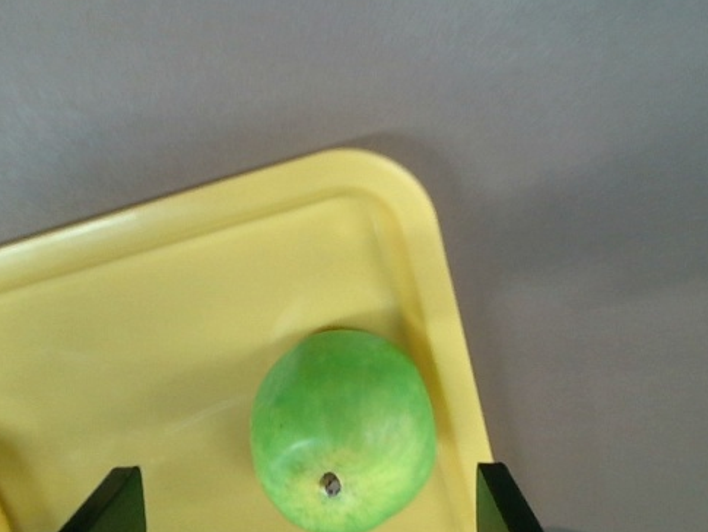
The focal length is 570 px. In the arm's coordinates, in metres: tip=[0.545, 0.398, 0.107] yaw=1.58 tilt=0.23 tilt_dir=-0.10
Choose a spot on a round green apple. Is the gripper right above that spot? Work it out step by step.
Round green apple: at (342, 431)
Going straight down, the gripper lands at: (323, 359)
Offset right in the picture ≈ 0.008 m
Offset up in the picture ≈ -0.017 m
Picture right, in the arm's axes = (cos(yaw), sin(yaw)) = (cos(1.58), sin(1.58)) = (-0.009, 1.000)
Picture up, in the arm's axes = (-sin(yaw), cos(yaw)) = (-1.000, -0.009)
Move = offset right × picture right + offset up × picture up = 0.008 × (-0.009, 1.000) + (-0.017) × (-1.000, -0.009) = (0.017, 0.008) m
Target = tip + move = (0.545, 0.398) + (0.017, 0.008) = (0.562, 0.406) m
Length of the move = √(0.017² + 0.008²) = 0.019 m
Lined up (within 0.02 m)? 0.019 < 0.02, so yes
